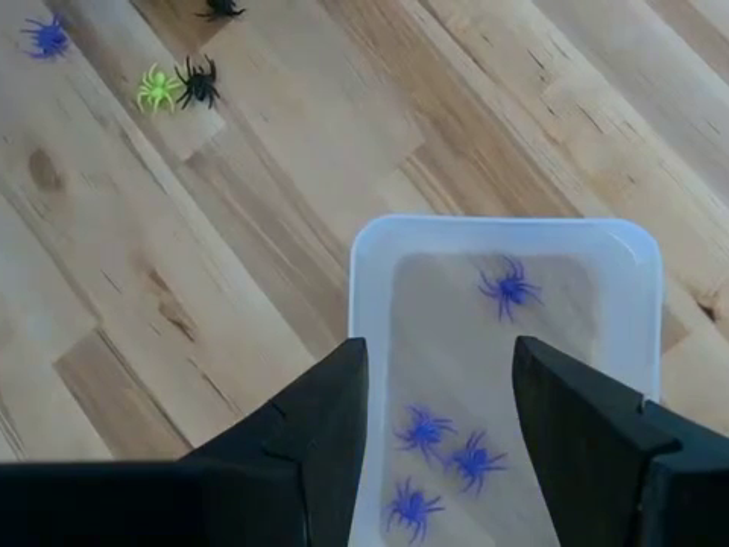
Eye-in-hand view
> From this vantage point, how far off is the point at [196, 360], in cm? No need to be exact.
approximately 30cm
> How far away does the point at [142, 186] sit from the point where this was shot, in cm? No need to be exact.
approximately 31cm
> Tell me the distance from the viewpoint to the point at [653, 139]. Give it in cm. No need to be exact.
approximately 25cm
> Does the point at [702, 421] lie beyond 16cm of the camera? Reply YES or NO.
YES
